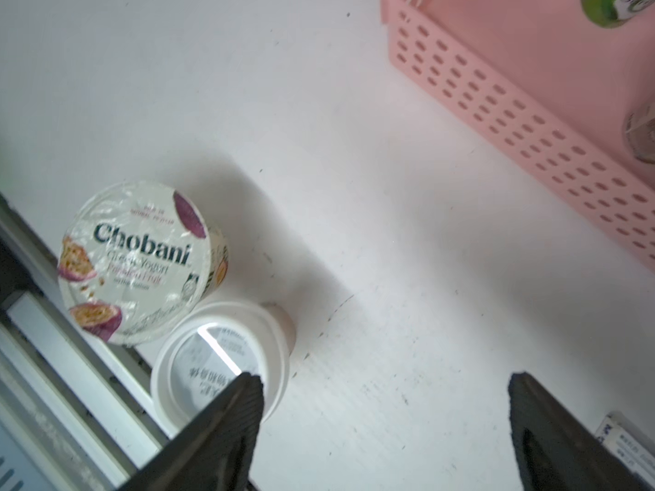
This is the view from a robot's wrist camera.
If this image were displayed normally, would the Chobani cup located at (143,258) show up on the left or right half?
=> Left.
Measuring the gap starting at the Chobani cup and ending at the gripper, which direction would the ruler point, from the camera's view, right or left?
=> Right.
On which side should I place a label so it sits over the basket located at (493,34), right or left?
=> Right.
